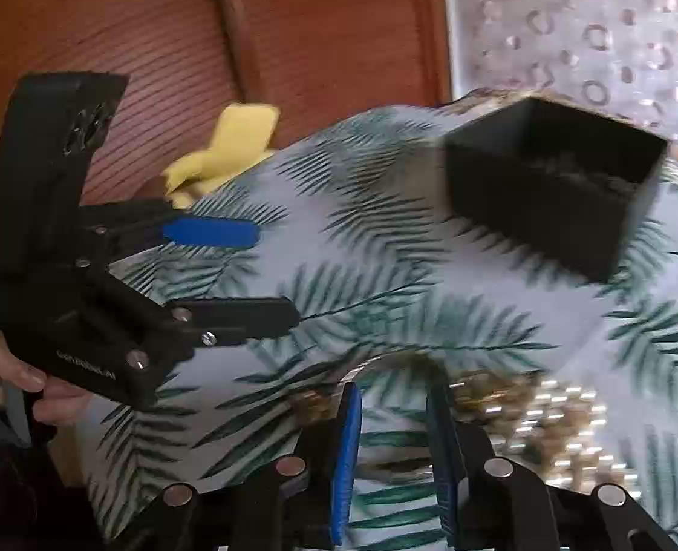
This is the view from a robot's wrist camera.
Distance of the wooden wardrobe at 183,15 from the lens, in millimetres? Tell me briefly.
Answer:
Estimated at 657 mm.
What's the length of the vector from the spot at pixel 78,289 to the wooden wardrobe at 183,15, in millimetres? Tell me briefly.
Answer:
Somewhere around 861 mm.
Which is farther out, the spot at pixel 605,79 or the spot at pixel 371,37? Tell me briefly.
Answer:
It's the spot at pixel 605,79.
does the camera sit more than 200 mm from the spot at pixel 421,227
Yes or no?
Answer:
Yes
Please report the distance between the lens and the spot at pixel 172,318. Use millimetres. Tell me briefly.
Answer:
Estimated at 118 mm.
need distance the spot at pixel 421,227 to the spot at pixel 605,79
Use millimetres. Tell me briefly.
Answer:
Roughly 1967 mm.
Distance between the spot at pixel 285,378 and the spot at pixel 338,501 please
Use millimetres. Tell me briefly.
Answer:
I get 118 mm.
